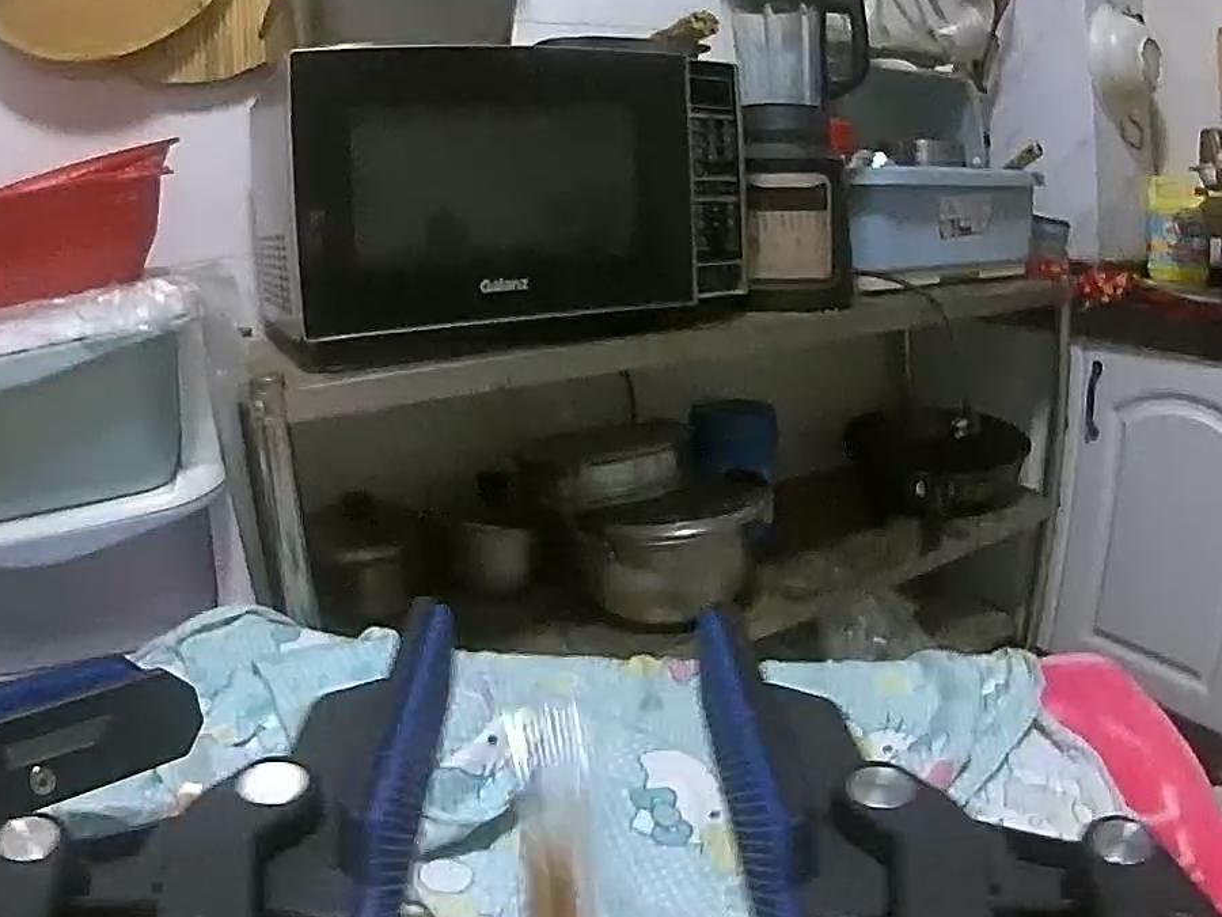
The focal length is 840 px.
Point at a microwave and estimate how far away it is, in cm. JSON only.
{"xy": [427, 188], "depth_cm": 70.8}
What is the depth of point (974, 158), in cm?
126.6
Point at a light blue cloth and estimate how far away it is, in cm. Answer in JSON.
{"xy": [961, 720], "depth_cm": 47.5}
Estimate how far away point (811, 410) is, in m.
1.428
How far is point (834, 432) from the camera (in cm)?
145.5
